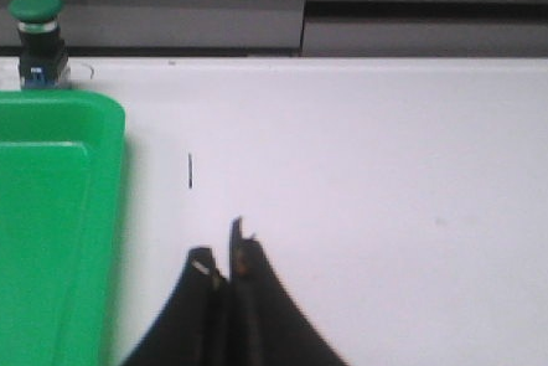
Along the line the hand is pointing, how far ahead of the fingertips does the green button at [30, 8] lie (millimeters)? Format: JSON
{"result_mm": 338}
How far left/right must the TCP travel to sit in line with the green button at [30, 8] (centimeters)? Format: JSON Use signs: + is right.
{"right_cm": -13.7}
